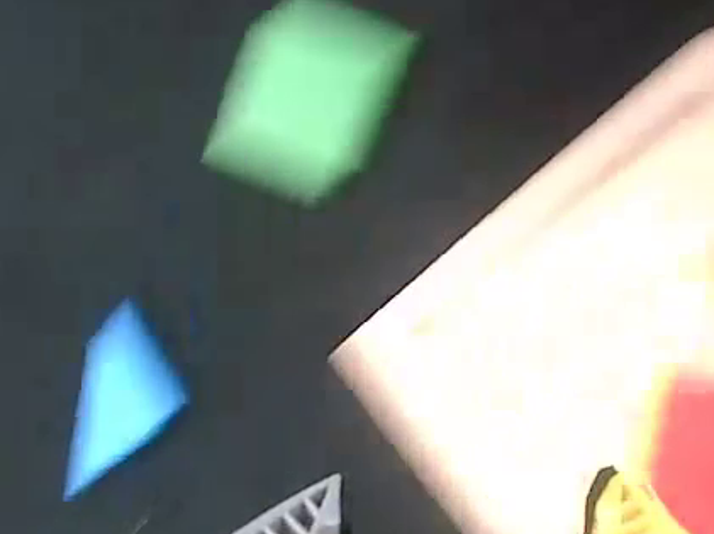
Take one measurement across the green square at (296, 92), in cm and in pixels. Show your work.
Actual size ~ 4.1 cm
Endpoints: (235, 68), (376, 124)
Size in pixels = sqrt((376 - 235)**2 + (124 - 68)**2) = 152 px
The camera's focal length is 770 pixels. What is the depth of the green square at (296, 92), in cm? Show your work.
Depth = focal length * actual size / size in pixels = 770 * 4.1 / 152 = 20.8 cm
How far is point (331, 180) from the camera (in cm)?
20.6
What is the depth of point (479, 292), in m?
0.20
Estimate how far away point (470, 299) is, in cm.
20.6
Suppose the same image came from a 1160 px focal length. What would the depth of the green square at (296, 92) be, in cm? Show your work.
Depth = focal length * actual size / size in pixels = 1160 * 4.1 / 152 = 31.3 cm
